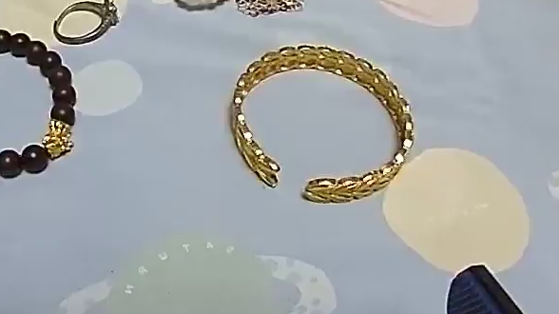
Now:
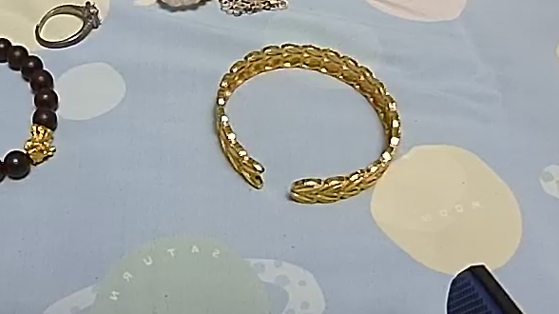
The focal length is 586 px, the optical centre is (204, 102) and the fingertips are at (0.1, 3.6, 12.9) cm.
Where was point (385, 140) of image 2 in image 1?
[398, 142]
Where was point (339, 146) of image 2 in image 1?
[353, 146]
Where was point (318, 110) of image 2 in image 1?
[332, 111]
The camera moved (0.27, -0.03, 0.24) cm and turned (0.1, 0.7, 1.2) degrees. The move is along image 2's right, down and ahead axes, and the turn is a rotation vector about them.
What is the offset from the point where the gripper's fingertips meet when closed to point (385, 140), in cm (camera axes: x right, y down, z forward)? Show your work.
Same point in image 1: (398, 142)
Lens distortion: small
Corrected for the turn = (398, 142) rotated by (-0.1, -0.7, -1.2) degrees = (391, 139)
Shift in x = 391 - 385 = 6 px, too small to triangulate
Estimated depth ≈ 17.7 cm
Right of the camera ≈ 5.7 cm
Down from the camera ≈ 1.2 cm
Offset = (right, down, depth) - fingertips = (5.7, 1.2, 17.7) - (0.1, 3.6, 12.9) = (5.6, -2.4, 4.8) cm
Between the fingers? no
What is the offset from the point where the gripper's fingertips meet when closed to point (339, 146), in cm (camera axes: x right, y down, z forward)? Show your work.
Same point in image 1: (353, 146)
Lens distortion: small
Corrected for the turn = (353, 146) rotated by (-0.1, -0.7, -1.2) degrees = (346, 144)
Shift in x = 346 - 339 = 7 px, too small to triangulate
Estimated depth ≈ 17.6 cm
Right of the camera = (x - centre x) · depth / focal length = (339 - 204) · 17.6 / 586 = 4.1 cm
Down from the camera = (y - centre y) · depth / focal length = (146 - 102) · 17.6 / 586 = 1.3 cm
Offset = (right, down, depth) - fingertips = (4.1, 1.3, 17.6) - (0.1, 3.6, 12.9) = (4.0, -2.3, 4.7) cm
Between the fingers? no
